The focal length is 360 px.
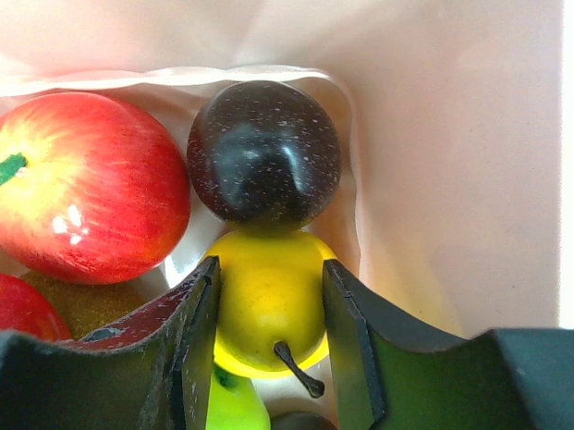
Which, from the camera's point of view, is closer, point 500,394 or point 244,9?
point 500,394

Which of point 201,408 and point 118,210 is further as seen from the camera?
point 118,210

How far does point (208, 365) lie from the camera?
11.2 centimetres

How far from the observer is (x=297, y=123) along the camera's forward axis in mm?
123

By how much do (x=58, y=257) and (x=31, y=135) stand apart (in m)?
0.04

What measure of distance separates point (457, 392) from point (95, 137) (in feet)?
0.41

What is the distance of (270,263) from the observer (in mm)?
135

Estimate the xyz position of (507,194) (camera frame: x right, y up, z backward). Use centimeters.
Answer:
(5.0, 0.5, -8.2)

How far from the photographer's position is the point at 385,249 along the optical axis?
15.6 centimetres

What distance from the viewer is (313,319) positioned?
0.13 meters

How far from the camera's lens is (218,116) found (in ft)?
0.41

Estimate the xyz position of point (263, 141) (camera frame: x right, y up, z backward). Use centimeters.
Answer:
(-0.8, 2.4, -12.0)

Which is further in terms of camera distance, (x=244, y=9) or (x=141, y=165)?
(x=141, y=165)

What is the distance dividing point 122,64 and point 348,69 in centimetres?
8.7

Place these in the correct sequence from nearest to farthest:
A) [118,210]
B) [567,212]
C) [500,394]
[500,394] < [567,212] < [118,210]

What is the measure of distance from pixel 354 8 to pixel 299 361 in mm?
114

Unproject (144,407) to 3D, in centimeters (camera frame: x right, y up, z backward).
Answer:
(-2.4, -3.2, -5.9)

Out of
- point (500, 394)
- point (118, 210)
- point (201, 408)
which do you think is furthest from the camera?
point (118, 210)

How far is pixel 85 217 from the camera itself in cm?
12.1

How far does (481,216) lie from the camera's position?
0.304 feet

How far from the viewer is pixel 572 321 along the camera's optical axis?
0.239ft

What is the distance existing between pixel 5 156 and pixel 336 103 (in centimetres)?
12.6

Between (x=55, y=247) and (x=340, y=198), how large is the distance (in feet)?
0.39
